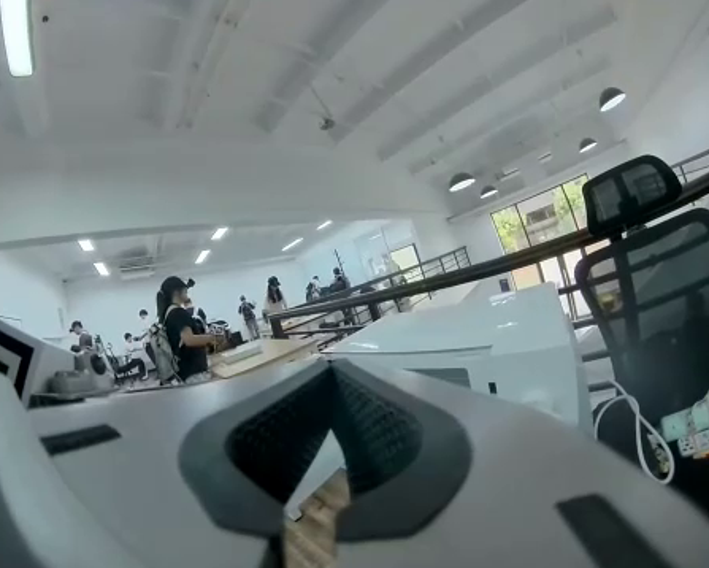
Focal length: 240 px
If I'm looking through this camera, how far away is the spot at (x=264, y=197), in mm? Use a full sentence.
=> Relative to the camera, the spot at (x=264, y=197) sits at a depth of 2980 mm.
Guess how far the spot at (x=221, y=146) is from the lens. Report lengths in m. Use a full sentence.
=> From where the picture was taken, the spot at (x=221, y=146) is about 2.605 m away.
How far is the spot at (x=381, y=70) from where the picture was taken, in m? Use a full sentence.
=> The estimated depth of the spot at (x=381, y=70) from the camera is 2.492 m.
